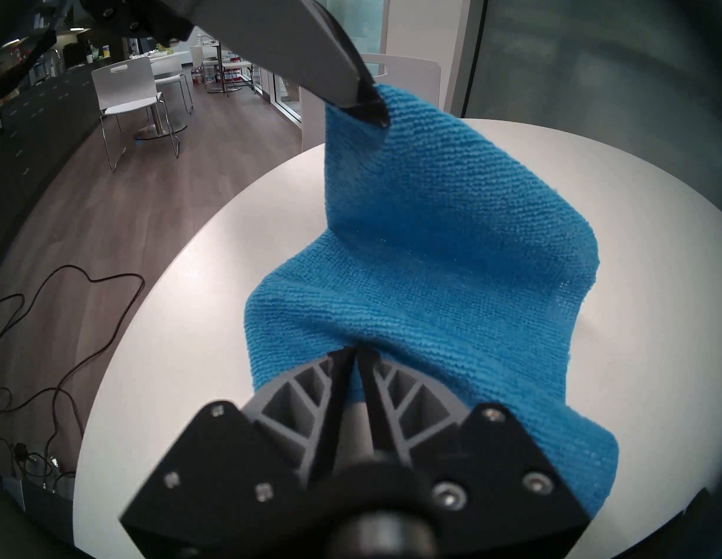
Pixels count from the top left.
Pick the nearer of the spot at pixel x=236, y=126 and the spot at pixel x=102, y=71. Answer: the spot at pixel x=102, y=71
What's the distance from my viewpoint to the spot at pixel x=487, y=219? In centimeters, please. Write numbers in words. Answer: eleven centimetres
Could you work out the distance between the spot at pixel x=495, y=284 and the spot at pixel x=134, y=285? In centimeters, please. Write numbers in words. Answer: one hundred forty-seven centimetres
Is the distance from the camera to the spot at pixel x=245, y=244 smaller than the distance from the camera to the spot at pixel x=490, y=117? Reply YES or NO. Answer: YES
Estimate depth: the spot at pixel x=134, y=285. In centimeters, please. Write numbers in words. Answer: one hundred fourteen centimetres
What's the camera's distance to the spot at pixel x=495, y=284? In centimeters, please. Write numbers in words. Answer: thirteen centimetres
